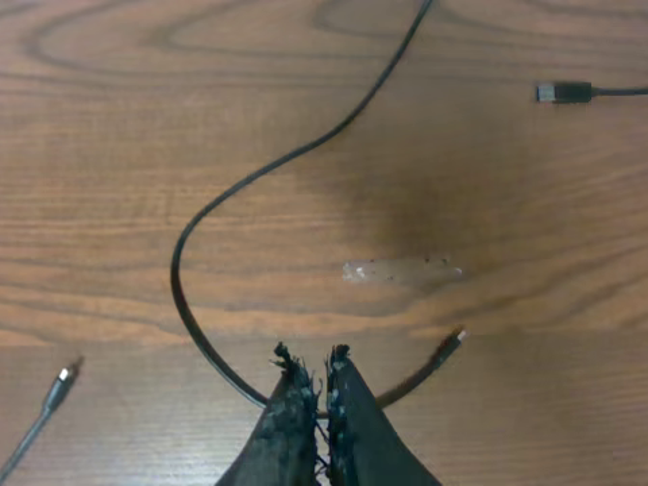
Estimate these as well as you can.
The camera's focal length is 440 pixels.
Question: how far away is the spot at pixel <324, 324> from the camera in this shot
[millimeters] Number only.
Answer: 300

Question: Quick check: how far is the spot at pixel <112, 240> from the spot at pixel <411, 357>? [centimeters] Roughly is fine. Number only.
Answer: 23

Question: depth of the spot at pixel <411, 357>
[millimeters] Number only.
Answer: 295

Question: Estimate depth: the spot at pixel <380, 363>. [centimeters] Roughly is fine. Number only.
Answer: 29

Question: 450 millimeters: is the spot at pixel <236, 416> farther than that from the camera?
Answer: No

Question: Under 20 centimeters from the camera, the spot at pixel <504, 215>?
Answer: No

